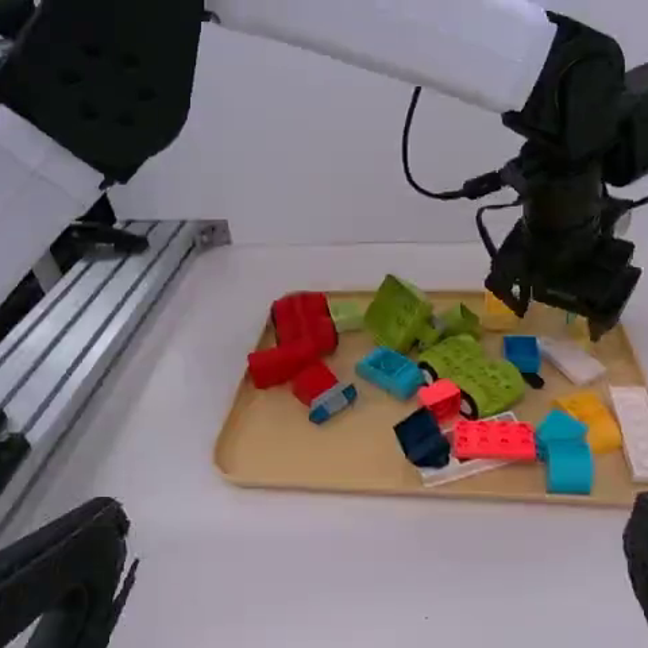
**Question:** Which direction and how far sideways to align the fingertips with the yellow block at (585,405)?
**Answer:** right by 17.7 cm

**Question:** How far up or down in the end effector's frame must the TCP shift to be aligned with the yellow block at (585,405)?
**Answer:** down by 18.2 cm

